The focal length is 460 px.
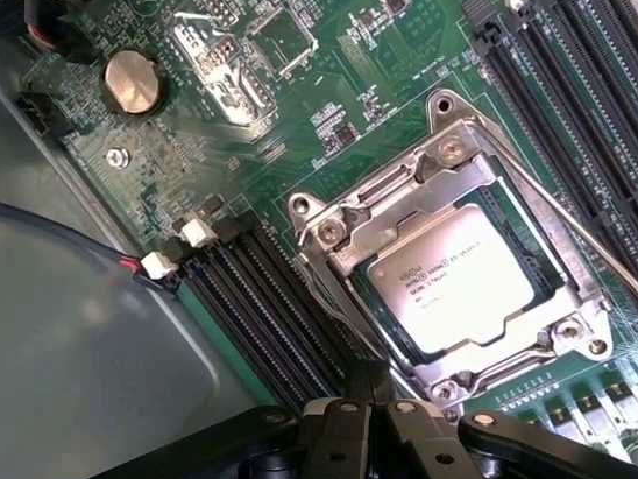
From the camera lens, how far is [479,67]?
0.137m

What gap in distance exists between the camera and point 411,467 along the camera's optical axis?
0.086 meters

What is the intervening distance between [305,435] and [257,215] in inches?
3.26

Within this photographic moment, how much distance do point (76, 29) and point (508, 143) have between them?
0.147 metres

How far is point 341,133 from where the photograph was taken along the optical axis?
0.151 m

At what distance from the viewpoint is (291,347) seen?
173mm

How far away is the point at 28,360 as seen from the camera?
0.121 meters

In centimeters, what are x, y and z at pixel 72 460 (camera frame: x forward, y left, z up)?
(11.6, 6.3, -5.7)

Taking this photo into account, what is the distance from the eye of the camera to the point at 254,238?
163 millimetres

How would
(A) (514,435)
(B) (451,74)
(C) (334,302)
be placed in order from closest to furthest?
(A) (514,435)
(B) (451,74)
(C) (334,302)

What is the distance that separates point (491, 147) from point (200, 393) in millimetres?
131

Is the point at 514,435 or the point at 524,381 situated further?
the point at 524,381

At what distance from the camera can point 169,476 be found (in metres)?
0.082

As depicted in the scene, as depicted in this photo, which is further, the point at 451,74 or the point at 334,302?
the point at 334,302

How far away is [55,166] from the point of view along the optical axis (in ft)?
0.557

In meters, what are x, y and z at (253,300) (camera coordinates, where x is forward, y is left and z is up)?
(0.172, 0.025, -0.023)

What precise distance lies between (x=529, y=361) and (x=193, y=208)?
0.426 feet

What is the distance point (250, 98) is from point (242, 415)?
0.101 meters

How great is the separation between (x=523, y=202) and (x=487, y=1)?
0.059m

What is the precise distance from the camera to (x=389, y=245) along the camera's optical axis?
0.151 m

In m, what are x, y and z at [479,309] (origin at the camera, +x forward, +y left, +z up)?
(0.148, -0.053, -0.023)

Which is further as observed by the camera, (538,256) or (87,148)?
(87,148)

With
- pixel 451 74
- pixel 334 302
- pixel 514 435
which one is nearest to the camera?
pixel 514 435
